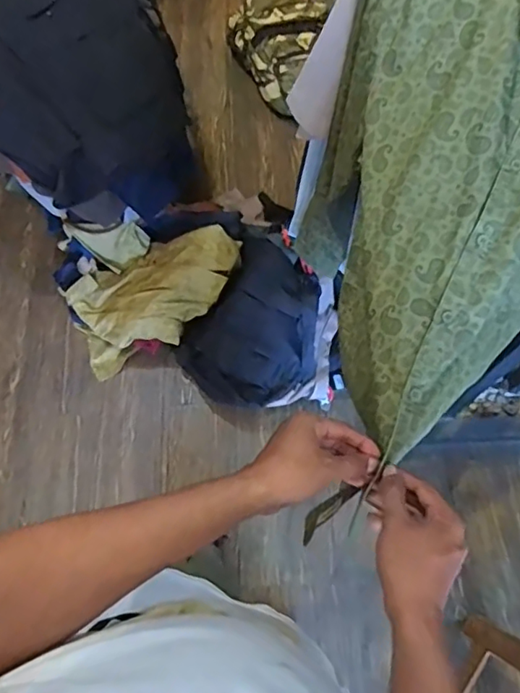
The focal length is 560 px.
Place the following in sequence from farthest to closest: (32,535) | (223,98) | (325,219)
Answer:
(223,98), (325,219), (32,535)

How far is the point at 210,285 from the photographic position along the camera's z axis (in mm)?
1452

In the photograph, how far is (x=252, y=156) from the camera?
1798mm

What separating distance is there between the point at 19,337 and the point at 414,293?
4.237 ft

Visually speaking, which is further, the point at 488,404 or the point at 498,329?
the point at 488,404

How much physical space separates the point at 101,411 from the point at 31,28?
2.971ft

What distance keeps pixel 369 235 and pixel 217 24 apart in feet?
5.561

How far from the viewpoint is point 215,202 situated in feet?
5.400

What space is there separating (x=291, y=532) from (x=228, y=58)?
1.581 meters

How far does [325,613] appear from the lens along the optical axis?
1.319m

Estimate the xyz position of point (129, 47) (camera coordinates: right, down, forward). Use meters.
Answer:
(-0.268, -0.616, 1.130)

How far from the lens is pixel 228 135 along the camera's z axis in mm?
1829

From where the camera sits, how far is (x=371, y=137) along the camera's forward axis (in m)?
0.647

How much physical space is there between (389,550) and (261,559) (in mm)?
959

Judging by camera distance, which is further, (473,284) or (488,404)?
(488,404)

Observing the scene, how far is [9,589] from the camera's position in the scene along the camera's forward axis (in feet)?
1.268

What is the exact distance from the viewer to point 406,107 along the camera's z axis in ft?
2.032

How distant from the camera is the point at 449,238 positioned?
1.872 feet

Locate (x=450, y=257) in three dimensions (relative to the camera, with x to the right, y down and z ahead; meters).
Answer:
(0.194, -0.092, 0.569)

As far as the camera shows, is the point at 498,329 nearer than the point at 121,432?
Yes

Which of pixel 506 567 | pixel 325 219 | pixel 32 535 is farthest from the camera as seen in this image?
pixel 506 567

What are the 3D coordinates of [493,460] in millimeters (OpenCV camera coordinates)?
(597, 290, 1437)

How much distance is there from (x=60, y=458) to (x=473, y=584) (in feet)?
3.502
